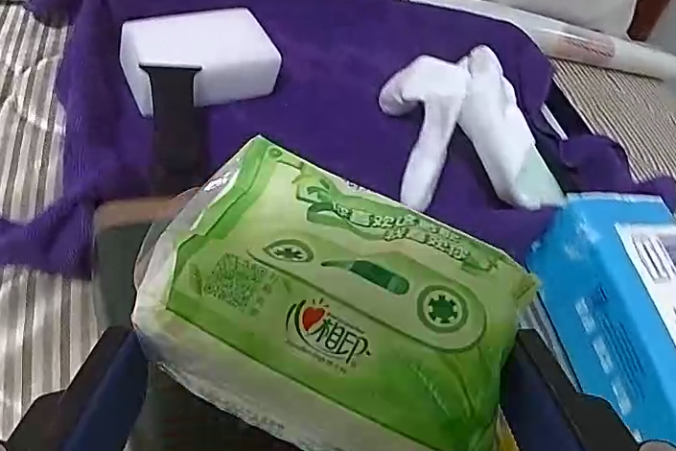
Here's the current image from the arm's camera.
### With respect to the green packet seen at (333, 316), what is the relative position of the purple cloth seen at (343, 43) along the camera's left/right, up/down and forward/back axes?
A) right: 1 centimetre / down: 12 centimetres / forward: 30 centimetres
B) right: 1 centimetre / up: 12 centimetres / forward: 30 centimetres
B

### Based on the photo, is the green packet narrow enough to grip with fingers that open to 4 centimetres?
A) Yes
B) No
B

